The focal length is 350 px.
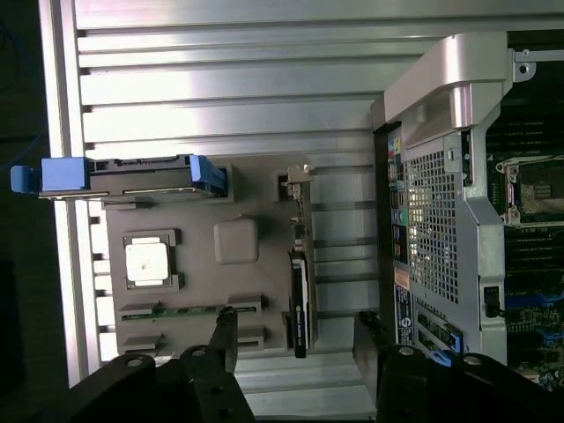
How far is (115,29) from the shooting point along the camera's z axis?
370mm

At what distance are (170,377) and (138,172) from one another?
15.6 cm

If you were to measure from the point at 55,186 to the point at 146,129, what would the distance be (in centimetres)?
17.4

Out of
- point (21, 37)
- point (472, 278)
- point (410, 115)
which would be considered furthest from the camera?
point (21, 37)

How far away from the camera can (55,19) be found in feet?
1.207

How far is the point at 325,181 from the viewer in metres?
0.379

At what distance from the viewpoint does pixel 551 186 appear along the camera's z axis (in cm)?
36.5

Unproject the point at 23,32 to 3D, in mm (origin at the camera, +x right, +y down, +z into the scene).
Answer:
(-888, -632, 1183)

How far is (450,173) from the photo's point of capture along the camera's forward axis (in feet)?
0.791

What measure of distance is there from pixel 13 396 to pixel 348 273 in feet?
4.653

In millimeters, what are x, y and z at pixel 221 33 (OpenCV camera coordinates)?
(-64, -196, 371)

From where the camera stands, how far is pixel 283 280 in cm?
37.5

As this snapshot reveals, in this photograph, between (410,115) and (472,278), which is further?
(410,115)

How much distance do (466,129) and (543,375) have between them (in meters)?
0.318

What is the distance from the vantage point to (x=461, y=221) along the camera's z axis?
232 mm

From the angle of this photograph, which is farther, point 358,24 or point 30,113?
point 30,113

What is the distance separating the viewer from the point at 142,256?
0.356 meters

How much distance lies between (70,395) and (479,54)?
0.256 m

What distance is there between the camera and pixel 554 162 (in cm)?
36.4

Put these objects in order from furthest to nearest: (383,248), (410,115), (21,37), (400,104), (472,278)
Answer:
(21,37), (383,248), (410,115), (400,104), (472,278)

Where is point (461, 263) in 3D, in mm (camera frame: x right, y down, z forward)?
(123, 32, 235)

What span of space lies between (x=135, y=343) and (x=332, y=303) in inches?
8.31

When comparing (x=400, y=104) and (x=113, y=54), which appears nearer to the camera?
(x=400, y=104)
